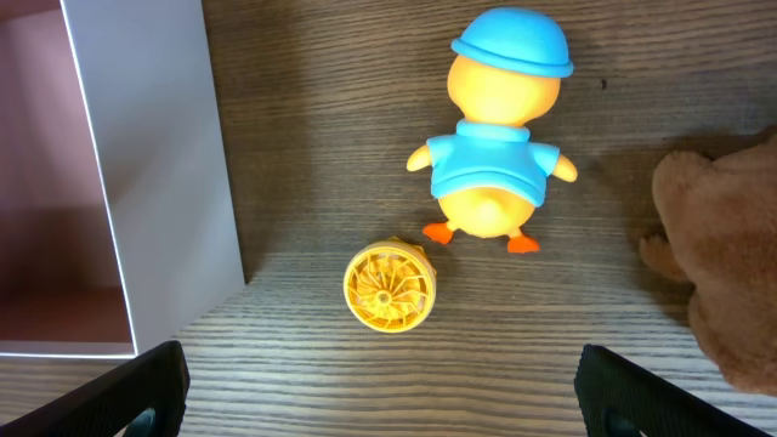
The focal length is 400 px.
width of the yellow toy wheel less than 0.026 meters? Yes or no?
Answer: No
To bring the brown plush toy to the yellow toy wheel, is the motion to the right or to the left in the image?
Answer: Left
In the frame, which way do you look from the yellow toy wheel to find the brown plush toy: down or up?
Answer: Up
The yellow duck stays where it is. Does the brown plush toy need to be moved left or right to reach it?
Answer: Left
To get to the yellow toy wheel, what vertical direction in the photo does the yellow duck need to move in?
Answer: Down
